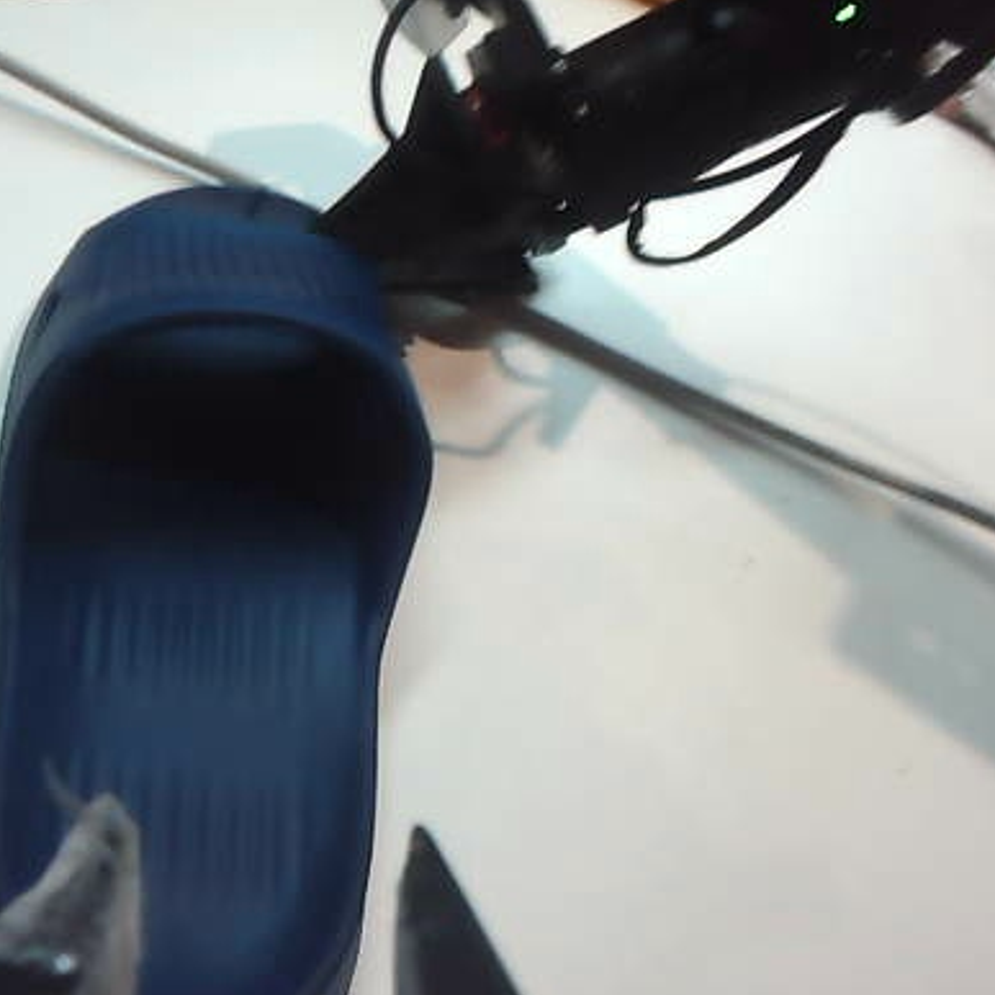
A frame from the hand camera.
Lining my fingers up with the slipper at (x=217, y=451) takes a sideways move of 3.8 cm left.
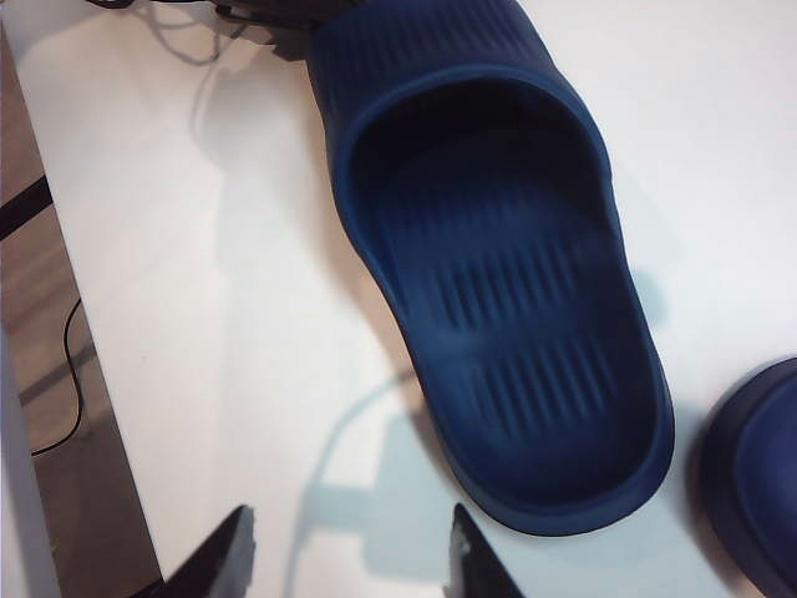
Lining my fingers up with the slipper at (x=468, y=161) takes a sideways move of 3.3 cm right.
